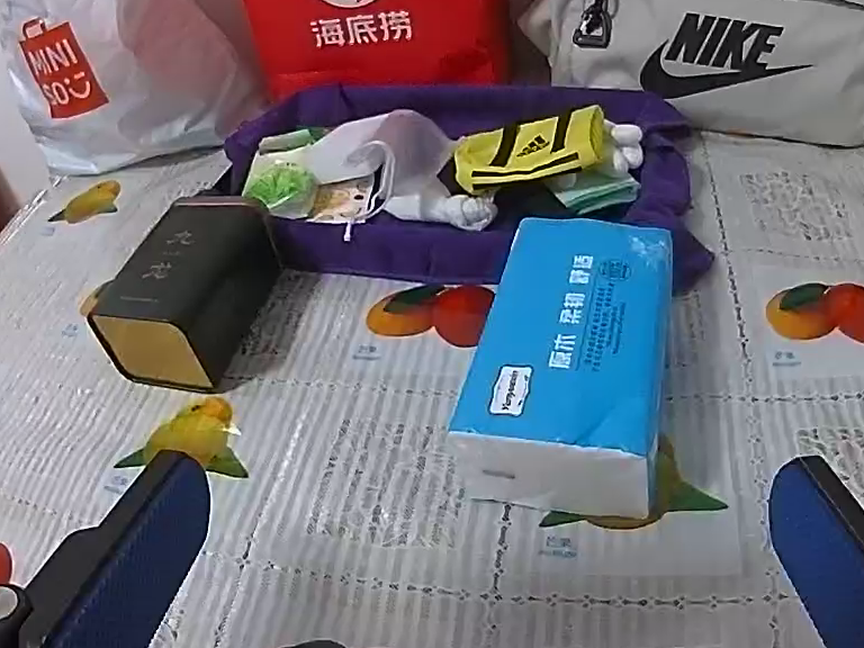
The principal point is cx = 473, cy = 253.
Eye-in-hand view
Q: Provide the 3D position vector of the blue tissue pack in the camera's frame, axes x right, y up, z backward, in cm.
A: (2.7, -6.8, -28.7)
